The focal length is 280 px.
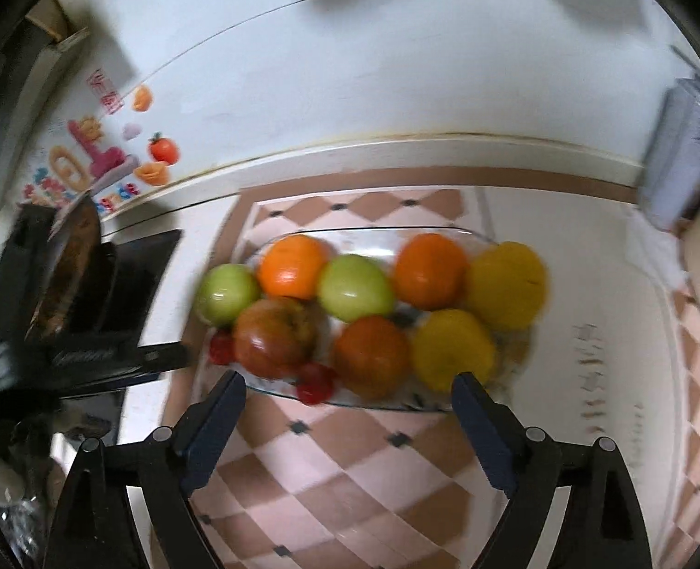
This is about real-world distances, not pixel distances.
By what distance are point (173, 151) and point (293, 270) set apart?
312 millimetres

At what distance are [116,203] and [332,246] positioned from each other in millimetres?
517

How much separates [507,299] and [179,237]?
1.418 ft

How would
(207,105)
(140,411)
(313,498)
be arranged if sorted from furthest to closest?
(207,105) > (140,411) > (313,498)

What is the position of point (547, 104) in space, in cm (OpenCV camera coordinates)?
(22.4, -20.8, 21.6)

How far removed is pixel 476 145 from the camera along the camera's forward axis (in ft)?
0.932

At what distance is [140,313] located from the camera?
0.318 m

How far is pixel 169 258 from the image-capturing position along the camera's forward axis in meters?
0.362

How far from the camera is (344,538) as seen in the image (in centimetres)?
15.4

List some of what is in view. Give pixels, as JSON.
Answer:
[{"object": "glass dish", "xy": [386, 405]}]

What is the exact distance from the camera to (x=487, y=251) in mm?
177

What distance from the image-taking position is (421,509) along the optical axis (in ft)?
0.514

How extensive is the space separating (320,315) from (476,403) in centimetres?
17.8

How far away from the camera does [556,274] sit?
222 millimetres

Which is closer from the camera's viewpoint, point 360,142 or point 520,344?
point 520,344

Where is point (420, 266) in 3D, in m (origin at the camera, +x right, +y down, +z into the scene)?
(0.050, -0.013, 0.198)

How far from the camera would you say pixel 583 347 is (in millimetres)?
183

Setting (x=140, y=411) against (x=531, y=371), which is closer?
(x=531, y=371)
